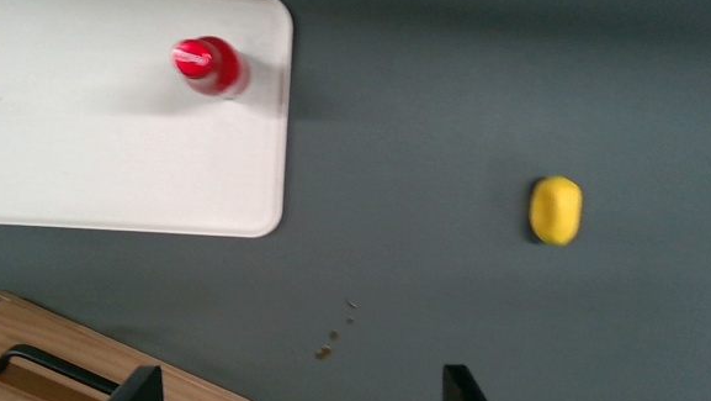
**Question:** I need the distance between the fingertips and the bottle at x=208, y=67.
**Answer:** approx. 10.3 in

